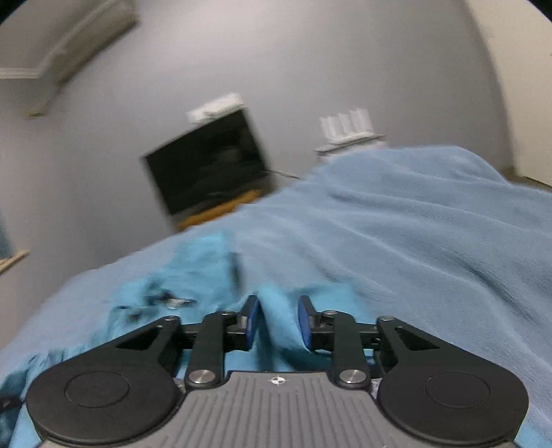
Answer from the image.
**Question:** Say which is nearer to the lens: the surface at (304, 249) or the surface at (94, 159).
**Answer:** the surface at (304, 249)

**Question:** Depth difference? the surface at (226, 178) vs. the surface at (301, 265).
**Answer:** 4.3 ft

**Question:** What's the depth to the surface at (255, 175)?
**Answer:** 5.7 ft

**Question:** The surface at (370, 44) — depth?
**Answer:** 4.7 ft

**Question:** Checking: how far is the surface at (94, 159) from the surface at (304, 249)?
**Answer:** 7.6 ft

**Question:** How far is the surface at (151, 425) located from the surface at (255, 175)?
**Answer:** 5.8 ft

